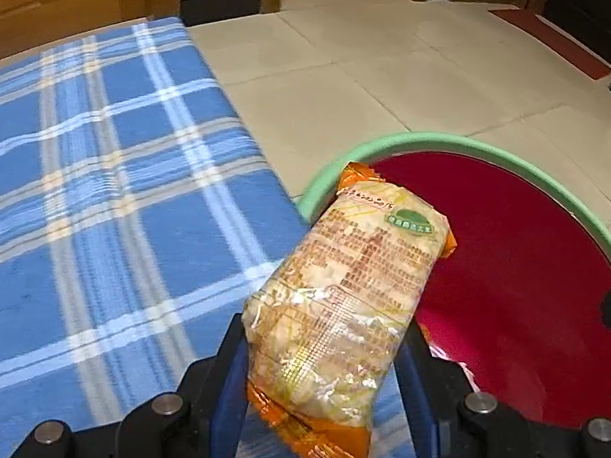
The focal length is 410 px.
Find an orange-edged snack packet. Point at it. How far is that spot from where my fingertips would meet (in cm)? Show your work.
Where the fingertips would meet: pixel (329, 327), depth: about 13.1 cm
Orange-edged snack packet: pixel (329, 319), depth: about 10.2 cm
Forward = object depth - fingertip depth = 10.2 - 13.1 = -2.9 cm
Right of the fingertips: about 0.0 cm
Down from the fingertips: about -1.0 cm
Total distance = sqrt(forward^2 + right^2 + down^2) = sqrt((-2.9)^2 + 0.0^2 + (-1.0)^2) = 3.1 cm
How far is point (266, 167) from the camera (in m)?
0.221
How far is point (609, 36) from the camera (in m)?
1.949
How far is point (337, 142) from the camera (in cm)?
110.9
